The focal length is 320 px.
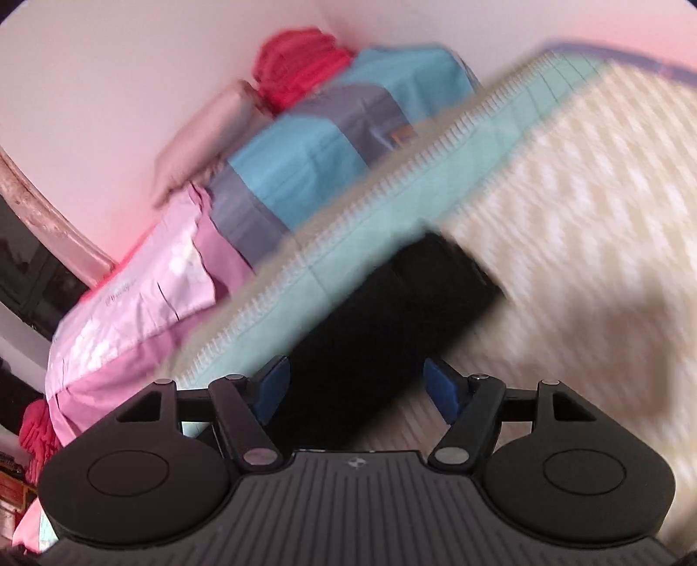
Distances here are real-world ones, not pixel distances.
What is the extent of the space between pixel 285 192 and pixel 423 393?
2.145ft

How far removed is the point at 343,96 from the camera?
0.788 m

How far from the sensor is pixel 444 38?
700mm

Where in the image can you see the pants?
(392, 314)

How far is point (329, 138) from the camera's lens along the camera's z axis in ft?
2.389

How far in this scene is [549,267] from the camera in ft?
0.618

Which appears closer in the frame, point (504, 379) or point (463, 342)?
point (504, 379)

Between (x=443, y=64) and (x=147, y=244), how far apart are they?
1.065 m

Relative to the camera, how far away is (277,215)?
29.93 inches

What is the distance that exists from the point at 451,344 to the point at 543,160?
178 millimetres

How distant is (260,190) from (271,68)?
59.8cm

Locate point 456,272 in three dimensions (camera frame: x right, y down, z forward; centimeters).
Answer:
(6.4, -0.8, 20.4)

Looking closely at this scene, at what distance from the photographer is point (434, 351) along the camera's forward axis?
0.201m

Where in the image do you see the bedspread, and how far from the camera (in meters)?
[588,218], 0.183 meters

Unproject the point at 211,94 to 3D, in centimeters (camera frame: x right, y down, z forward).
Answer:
(-56.7, -74.2, 102.7)

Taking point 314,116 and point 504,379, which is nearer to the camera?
point 504,379

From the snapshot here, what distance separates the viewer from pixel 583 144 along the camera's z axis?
21.3 centimetres

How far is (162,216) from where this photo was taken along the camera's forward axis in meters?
0.951

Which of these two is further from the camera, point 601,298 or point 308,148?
point 308,148
